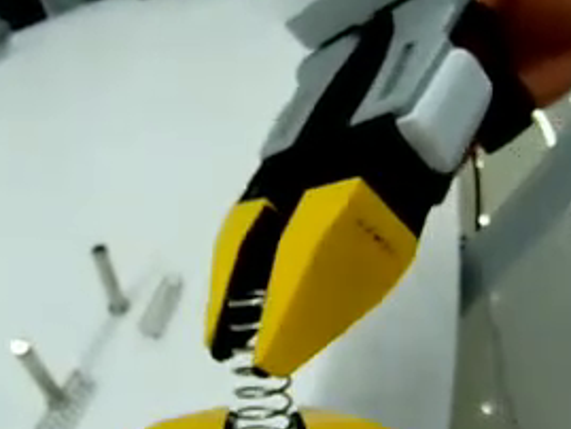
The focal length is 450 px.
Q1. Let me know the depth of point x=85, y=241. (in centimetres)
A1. It's 36.5 cm away.

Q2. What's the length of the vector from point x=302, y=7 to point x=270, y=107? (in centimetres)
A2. ~42.6 cm

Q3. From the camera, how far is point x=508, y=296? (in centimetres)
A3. Looks like 31.1 cm.

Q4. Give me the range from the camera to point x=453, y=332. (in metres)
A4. I'd estimate 0.292 m.

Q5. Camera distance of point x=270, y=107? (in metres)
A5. Looks like 0.581 m.

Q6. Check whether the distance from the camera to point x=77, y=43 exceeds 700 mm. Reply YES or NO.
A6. YES.

